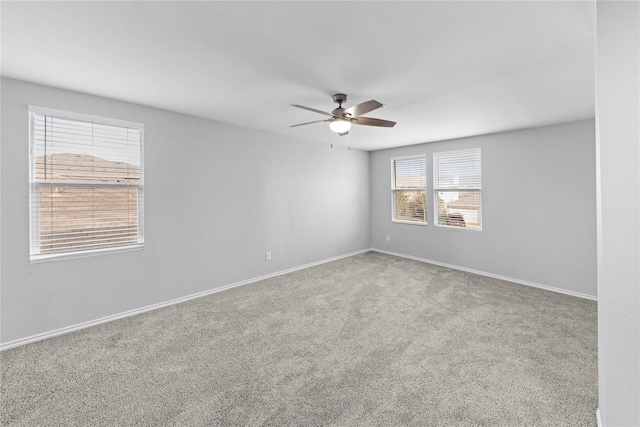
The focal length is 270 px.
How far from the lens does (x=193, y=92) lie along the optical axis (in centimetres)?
277

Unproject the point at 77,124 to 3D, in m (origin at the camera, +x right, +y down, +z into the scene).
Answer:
(-2.51, -0.92, 2.81)

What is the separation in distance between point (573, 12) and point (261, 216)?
3911 millimetres

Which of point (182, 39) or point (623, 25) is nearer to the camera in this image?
point (623, 25)

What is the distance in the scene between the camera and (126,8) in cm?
152

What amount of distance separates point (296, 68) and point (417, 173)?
4.03 metres

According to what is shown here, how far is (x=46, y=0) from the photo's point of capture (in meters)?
1.47

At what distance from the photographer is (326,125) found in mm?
4000

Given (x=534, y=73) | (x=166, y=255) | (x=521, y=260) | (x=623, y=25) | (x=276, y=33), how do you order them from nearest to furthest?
1. (x=623, y=25)
2. (x=276, y=33)
3. (x=534, y=73)
4. (x=166, y=255)
5. (x=521, y=260)

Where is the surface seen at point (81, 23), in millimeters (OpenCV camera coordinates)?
(-1458, -1161, 1656)

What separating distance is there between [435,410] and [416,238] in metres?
4.10

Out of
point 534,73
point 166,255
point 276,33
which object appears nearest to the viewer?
point 276,33

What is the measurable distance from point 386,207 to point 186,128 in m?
4.26

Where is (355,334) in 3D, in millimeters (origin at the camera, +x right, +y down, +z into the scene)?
(355, 1211, 2713)

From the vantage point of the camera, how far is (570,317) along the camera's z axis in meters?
3.05

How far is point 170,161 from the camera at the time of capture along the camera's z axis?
3410mm

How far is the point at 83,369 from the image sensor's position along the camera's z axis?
217 cm

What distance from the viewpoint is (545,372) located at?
2104mm

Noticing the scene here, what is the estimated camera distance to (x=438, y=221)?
5254 millimetres

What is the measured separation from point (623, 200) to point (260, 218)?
155 inches

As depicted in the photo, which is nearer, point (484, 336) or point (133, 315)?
point (484, 336)

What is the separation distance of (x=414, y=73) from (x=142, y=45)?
82.3 inches
